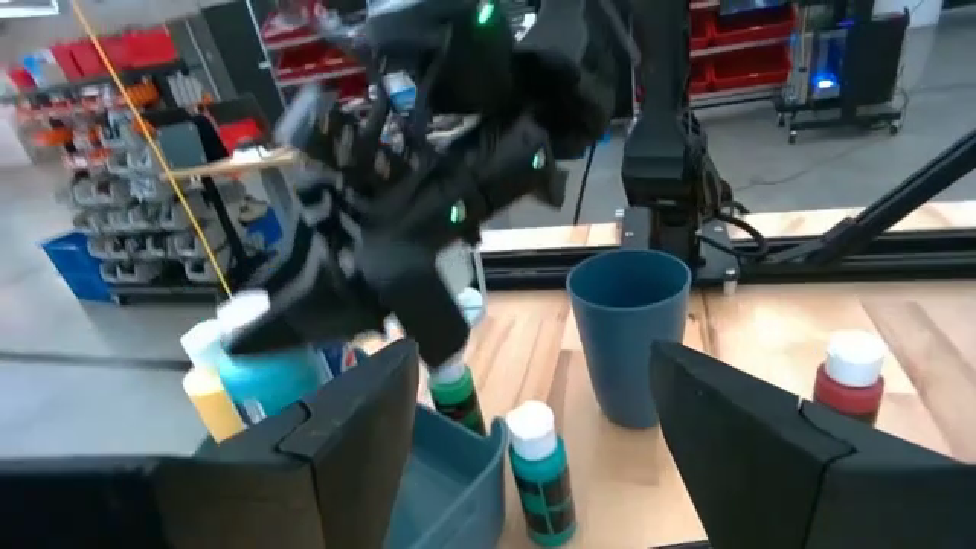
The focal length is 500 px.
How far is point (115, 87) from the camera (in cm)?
229.8
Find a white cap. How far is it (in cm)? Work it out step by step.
Location: (529, 420)
Endpoints: (525, 401), (540, 459)
Size in pixels = sqrt((540 - 525)^2 + (459 - 401)^2) = 60 px
True size ≈ 3.3 cm
Distance = focal length * true size / size in pixels = 500 * 3.3 / 60 = 27.5 cm
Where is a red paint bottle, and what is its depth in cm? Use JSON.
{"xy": [848, 389], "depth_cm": 28.5}
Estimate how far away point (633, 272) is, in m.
0.397
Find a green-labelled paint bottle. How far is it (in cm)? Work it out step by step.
Location: (537, 452)
Endpoints: (516, 479), (568, 468)
Size in pixels = sqrt((568 - 516)^2 + (479 - 468)^2) = 53 px
True size ≈ 3.1 cm
Distance = focal length * true size / size in pixels = 500 * 3.1 / 53 = 29.2 cm
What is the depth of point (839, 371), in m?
0.288
